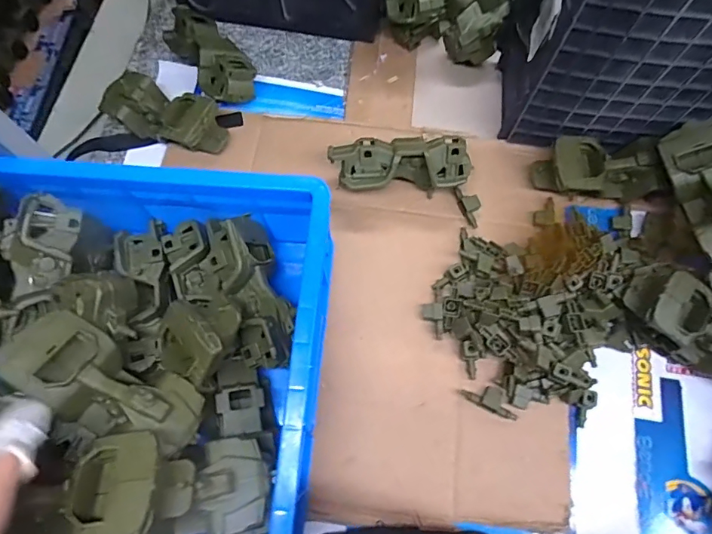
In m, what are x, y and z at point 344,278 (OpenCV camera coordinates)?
(-0.016, 0.016, 0.618)

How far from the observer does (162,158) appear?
0.688 meters

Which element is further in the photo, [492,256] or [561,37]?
[492,256]

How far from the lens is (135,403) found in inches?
15.92

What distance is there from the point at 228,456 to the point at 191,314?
13.8 centimetres

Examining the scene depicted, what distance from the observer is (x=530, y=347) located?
53.3cm

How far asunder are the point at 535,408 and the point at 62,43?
5.380 feet

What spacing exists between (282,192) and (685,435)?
1.823 ft

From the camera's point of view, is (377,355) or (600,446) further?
(600,446)

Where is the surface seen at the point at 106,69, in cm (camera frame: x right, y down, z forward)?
(-49.4, -39.2, 90.2)

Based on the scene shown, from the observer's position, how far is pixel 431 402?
535 mm

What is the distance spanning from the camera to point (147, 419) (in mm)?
407

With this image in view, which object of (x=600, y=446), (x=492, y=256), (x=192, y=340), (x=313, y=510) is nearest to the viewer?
(x=192, y=340)

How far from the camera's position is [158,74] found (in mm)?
726

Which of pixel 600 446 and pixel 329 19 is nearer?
pixel 600 446

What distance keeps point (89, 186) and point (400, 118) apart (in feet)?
1.413

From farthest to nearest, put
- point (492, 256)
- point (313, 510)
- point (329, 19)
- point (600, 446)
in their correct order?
point (329, 19) > point (600, 446) > point (492, 256) > point (313, 510)

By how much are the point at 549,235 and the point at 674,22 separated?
0.264 m

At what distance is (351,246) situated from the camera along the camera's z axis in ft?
2.043

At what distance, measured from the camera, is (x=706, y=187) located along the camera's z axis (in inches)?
20.84

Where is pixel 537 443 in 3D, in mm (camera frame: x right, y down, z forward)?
(214, 209, 538)

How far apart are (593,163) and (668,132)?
0.282 ft

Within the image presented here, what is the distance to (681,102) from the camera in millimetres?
540
